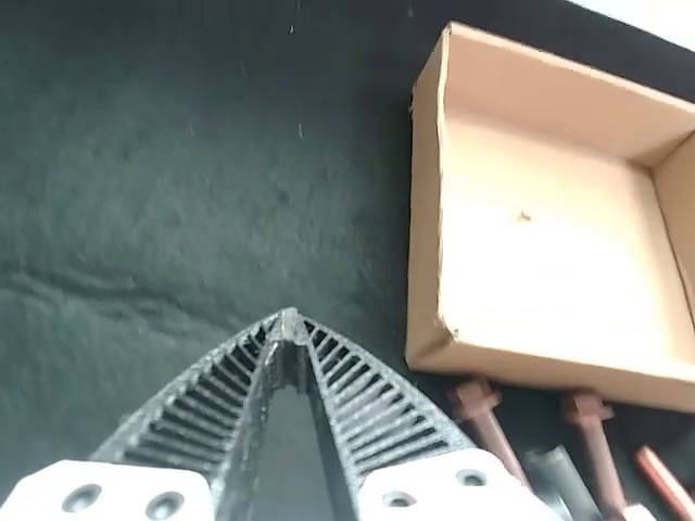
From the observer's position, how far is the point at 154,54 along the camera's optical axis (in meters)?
0.245

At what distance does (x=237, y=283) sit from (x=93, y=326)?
53 mm

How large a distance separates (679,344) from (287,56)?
0.249 m

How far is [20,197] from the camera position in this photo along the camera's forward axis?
7.52 inches

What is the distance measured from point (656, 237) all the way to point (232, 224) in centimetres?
23.0

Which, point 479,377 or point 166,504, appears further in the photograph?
point 479,377

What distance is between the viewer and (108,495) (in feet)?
0.235

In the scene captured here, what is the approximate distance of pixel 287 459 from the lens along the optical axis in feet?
0.543

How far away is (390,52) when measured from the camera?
300 millimetres

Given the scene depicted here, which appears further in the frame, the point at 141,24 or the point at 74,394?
the point at 141,24

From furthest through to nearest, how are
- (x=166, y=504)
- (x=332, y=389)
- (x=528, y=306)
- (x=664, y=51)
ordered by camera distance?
(x=664, y=51) → (x=528, y=306) → (x=332, y=389) → (x=166, y=504)

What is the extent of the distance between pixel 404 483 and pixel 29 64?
24.0 centimetres

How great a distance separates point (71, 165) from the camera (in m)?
0.203

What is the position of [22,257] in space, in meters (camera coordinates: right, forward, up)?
(-0.115, 0.180, -0.002)

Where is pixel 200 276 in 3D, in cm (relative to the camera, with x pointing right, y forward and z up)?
(-5.4, 19.4, -0.9)

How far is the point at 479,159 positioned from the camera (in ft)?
0.871

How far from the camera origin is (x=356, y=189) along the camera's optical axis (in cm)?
23.9

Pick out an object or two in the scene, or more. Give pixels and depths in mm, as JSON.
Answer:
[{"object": "cardboard box", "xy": [429, 206], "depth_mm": 207}]
